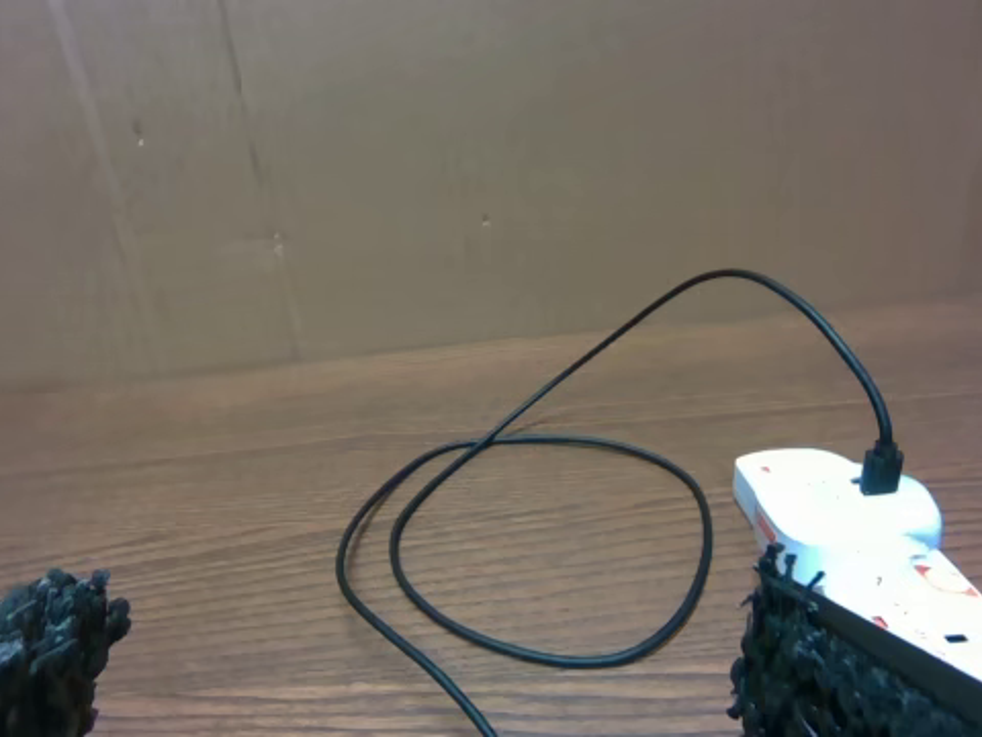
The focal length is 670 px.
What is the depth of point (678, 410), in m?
0.47
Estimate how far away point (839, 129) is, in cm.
53.7
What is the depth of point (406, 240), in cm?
59.7
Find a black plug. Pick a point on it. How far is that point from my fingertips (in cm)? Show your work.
Where the fingertips would meet: at (430, 609), depth ≈ 9.5 cm
Black plug: at (880, 471), depth ≈ 28.1 cm
Ahead = object depth − fingertip depth = 28.1 − 9.5 = 18.6 cm
Right of the fingertips ≈ 19.2 cm
Down from the fingertips ≈ 1.1 cm
Total distance = √(ahead² + right² + down²) = √(18.6² + 19.2² + 1.1²) = 26.8 cm
